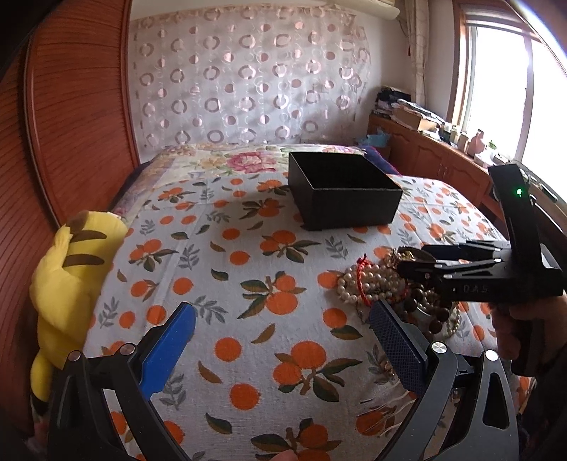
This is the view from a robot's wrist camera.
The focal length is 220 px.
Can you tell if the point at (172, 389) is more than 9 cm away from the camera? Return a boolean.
True
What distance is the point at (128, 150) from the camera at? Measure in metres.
Roughly 0.907 m from the viewpoint.
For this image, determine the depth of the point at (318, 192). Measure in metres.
I'd say 0.227 m.
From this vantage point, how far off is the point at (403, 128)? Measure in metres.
1.519 m, roughly.
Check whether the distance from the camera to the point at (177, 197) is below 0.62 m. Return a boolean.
True
